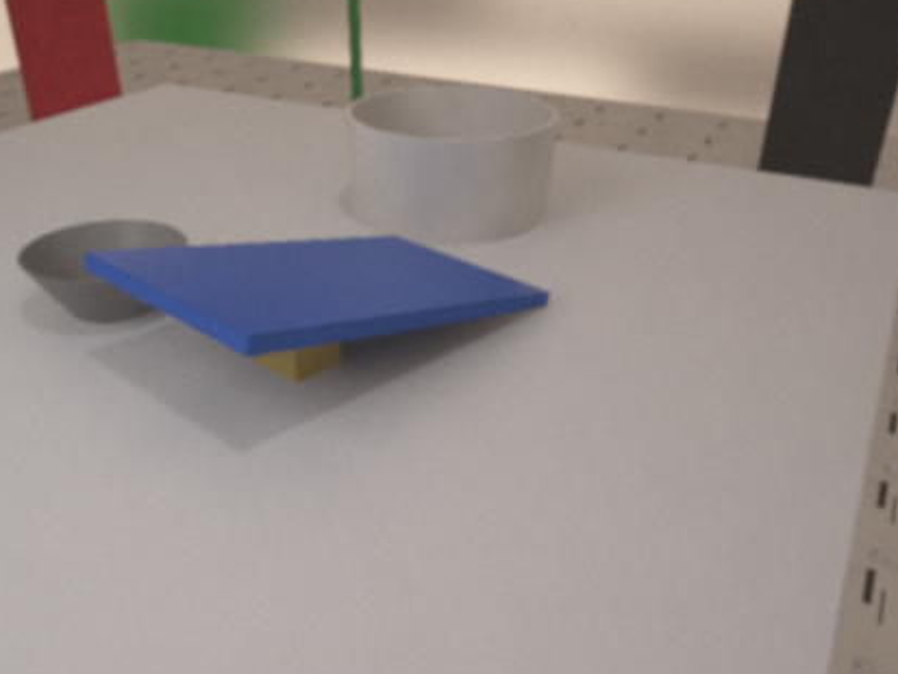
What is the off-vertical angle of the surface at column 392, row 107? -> about 1°
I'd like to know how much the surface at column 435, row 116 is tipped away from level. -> about 89°
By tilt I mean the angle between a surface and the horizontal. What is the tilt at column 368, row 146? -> about 89°
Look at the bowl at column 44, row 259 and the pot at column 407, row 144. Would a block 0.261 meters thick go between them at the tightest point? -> no
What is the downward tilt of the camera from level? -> about 28°
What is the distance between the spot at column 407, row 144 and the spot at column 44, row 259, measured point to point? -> about 0.265 meters
